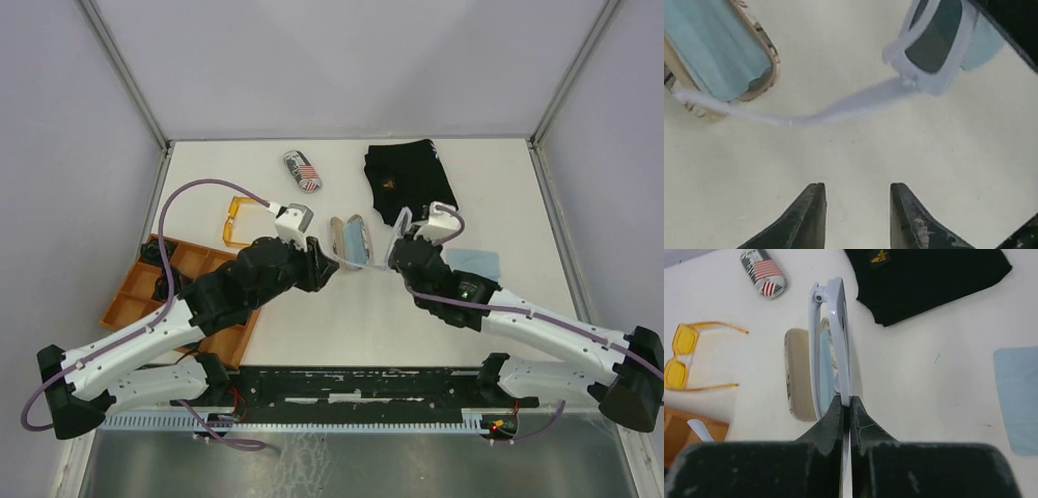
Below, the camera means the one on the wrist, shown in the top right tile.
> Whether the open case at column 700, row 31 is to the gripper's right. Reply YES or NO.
NO
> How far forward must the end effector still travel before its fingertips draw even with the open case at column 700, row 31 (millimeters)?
221
